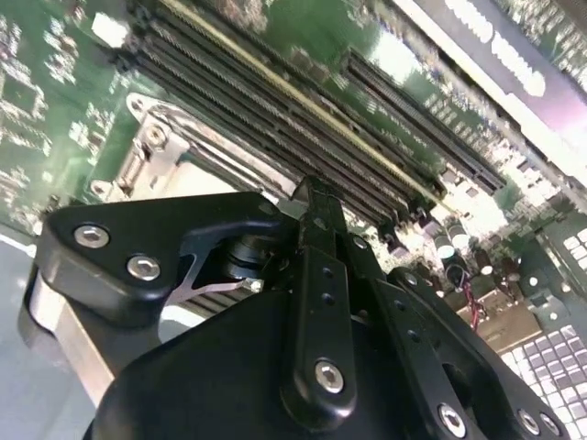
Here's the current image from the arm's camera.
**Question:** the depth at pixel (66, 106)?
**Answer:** Roughly 16.0 cm.

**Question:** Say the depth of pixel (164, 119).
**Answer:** Roughly 15.7 cm.

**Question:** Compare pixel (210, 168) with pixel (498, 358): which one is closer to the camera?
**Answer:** Pixel (498, 358).

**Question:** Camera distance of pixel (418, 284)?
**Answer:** Roughly 11.5 cm.

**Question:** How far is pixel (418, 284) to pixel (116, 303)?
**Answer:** Roughly 8.7 cm.

